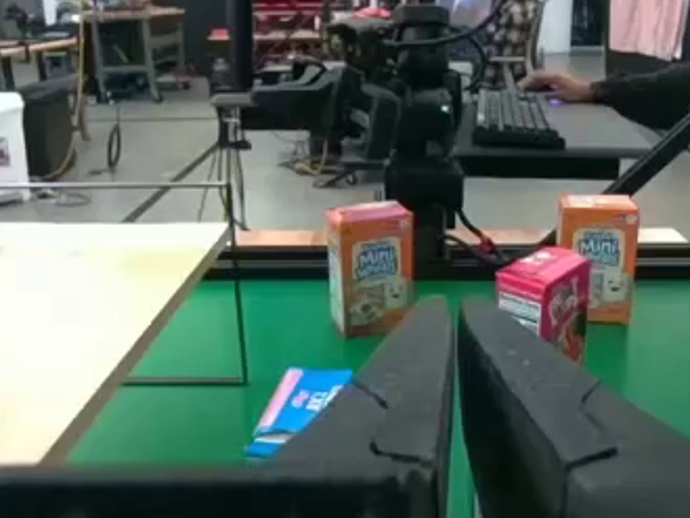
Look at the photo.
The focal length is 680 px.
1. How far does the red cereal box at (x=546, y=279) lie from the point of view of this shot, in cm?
49 centimeters, roughly.
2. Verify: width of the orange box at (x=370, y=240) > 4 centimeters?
yes
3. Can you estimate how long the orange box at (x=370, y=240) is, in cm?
13 centimeters, roughly.
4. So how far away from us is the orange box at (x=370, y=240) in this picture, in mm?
638 millimeters or so.
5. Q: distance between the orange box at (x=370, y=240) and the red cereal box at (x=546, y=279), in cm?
Best guess: 20 centimeters.
